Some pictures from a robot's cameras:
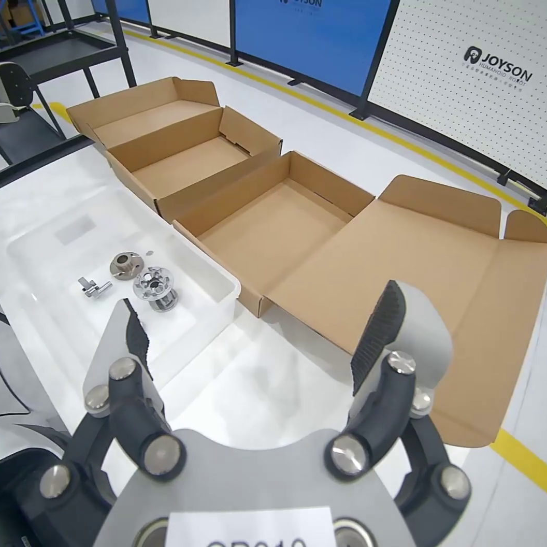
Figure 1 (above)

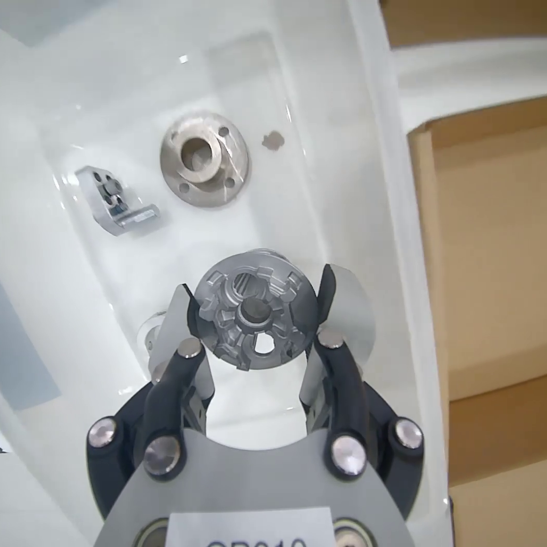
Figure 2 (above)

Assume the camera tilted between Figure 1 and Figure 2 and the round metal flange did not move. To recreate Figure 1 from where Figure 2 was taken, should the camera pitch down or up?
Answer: Up.
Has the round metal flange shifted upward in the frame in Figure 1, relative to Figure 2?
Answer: No.
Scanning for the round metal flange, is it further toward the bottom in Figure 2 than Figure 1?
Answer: No.
